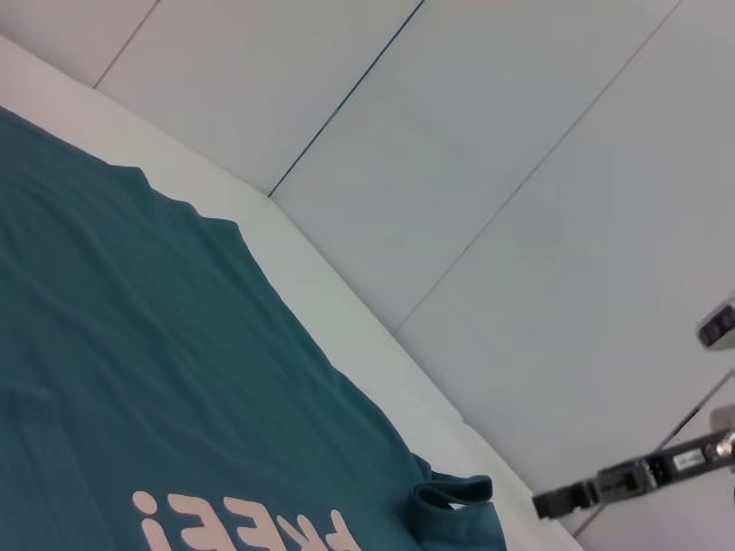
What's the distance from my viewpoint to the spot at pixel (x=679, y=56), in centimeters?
90.3 cm
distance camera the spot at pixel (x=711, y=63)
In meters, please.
0.879 m
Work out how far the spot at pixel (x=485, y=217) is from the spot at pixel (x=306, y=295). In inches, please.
12.3 in
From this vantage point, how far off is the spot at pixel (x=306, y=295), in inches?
34.3 in
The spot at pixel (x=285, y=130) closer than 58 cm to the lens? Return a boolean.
false
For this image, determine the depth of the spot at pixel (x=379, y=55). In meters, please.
1.195 m
